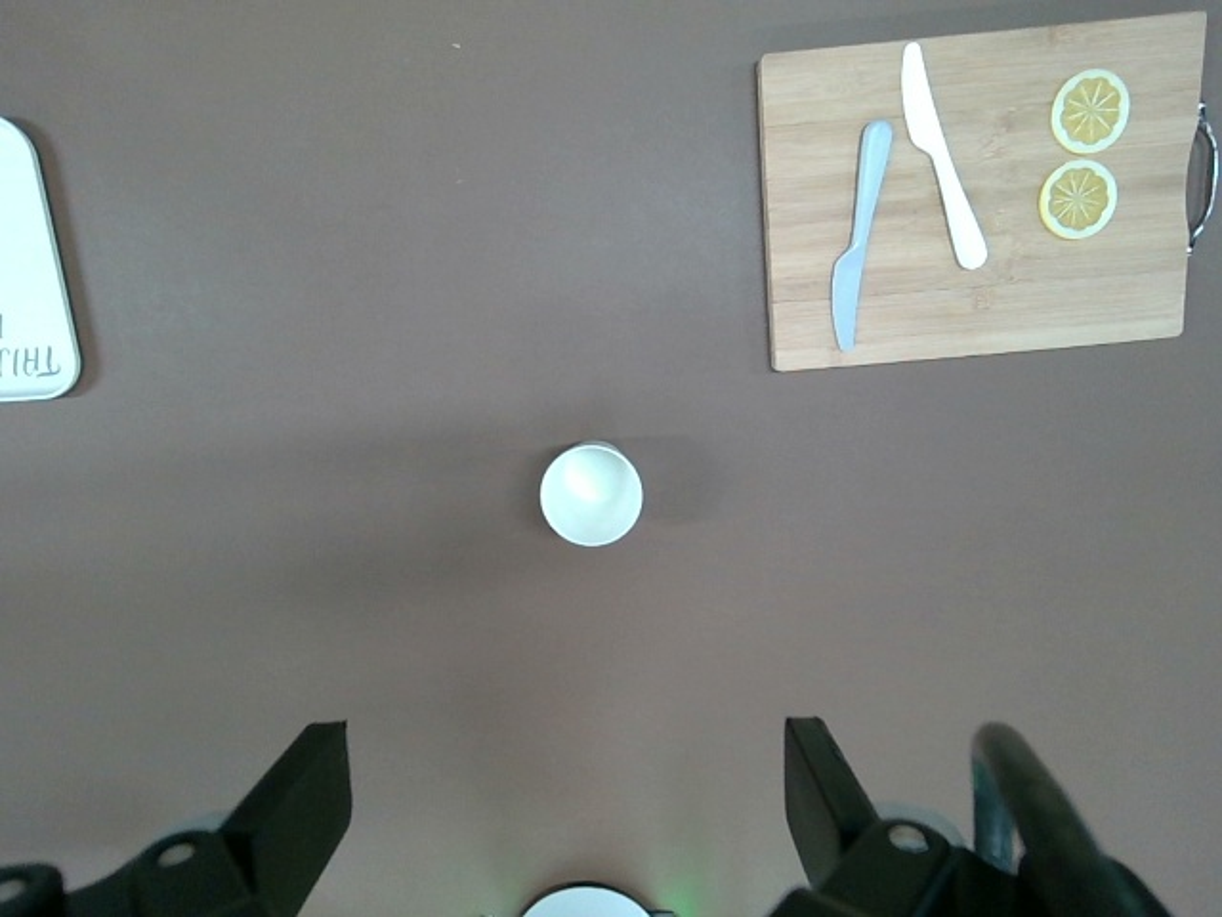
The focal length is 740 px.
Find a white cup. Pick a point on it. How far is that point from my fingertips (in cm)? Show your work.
Where the fingertips would meet: at (566, 730), depth ≈ 16.4 cm
White cup: at (592, 497), depth ≈ 58.1 cm
Ahead = object depth - fingertip depth = 58.1 - 16.4 = 41.7 cm
Right of the fingertips ≈ -0.7 cm
Down from the fingertips ≈ -3.1 cm
Distance = √(ahead² + right² + down²) = √(41.7² + (-0.7)² + (-3.1)²) = 41.8 cm
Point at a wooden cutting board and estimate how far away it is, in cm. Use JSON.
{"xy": [1045, 291], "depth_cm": 58.8}
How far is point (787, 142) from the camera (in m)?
0.565
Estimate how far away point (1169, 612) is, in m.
0.652
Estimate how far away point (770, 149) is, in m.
0.566
